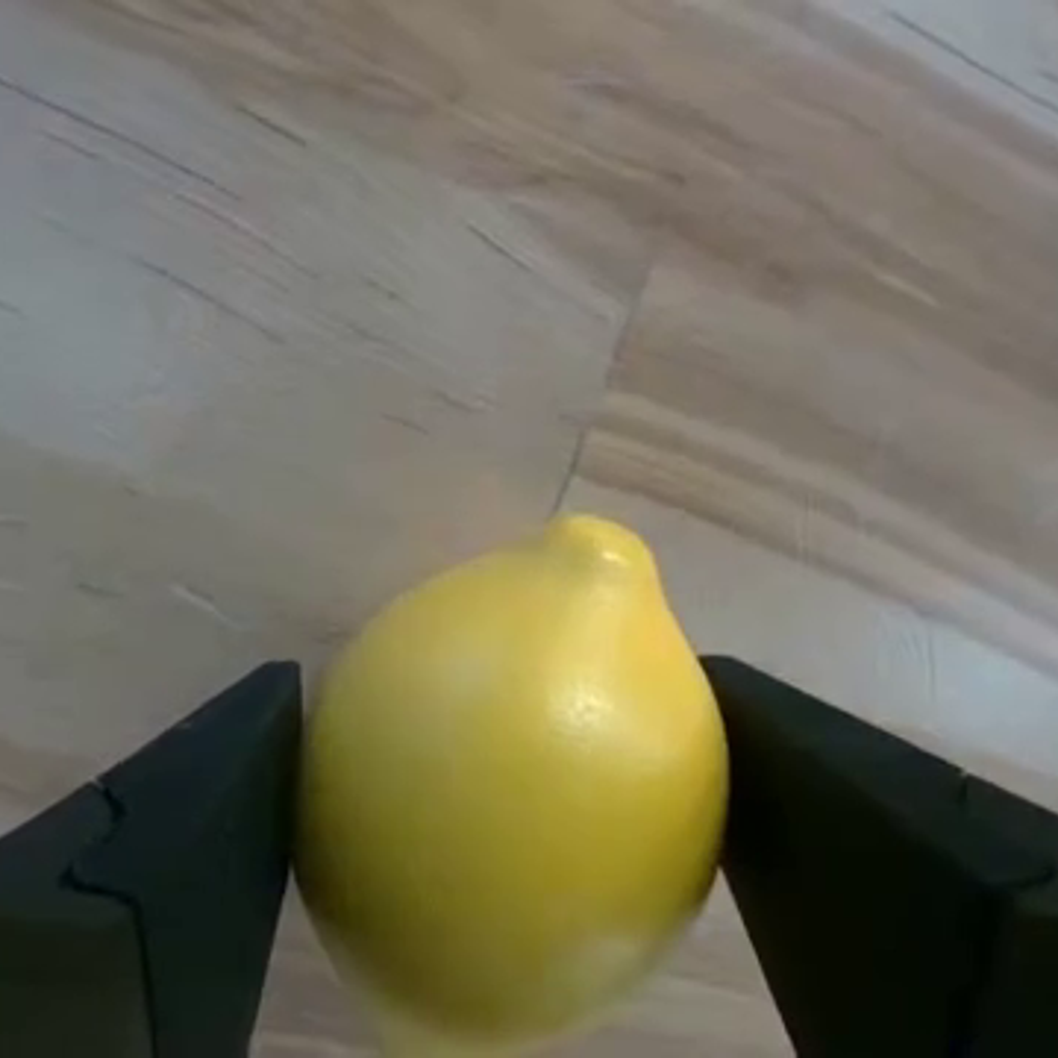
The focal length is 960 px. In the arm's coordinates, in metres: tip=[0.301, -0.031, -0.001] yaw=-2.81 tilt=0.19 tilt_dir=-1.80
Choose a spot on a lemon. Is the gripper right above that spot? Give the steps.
Lemon: pixel (515, 753)
Going straight down, the gripper lands at: (515, 693)
Gap right in the picture ≈ -0.005 m
Gap up in the picture ≈ 0.004 m
Picture right, in the arm's axes = (cos(yaw), sin(yaw)) = (cos(-2.81), sin(-2.81)) = (-0.946, -0.326)
Picture up, in the arm's axes = (-sin(yaw), cos(yaw)) = (0.326, -0.946)
Move = gap right × picture right + gap up × picture up = -0.005 × (-0.946, -0.326) + 0.004 × (0.326, -0.946) = (0.006, -0.002) m
New position = tip + move = (0.301, -0.031) + (0.006, -0.002) = (0.307, -0.033) m
Distance to move = √(0.006² + (-0.002)²) = 0.006 m
Lined up (within 0.02 m)? 0.006 < 0.02, so yes
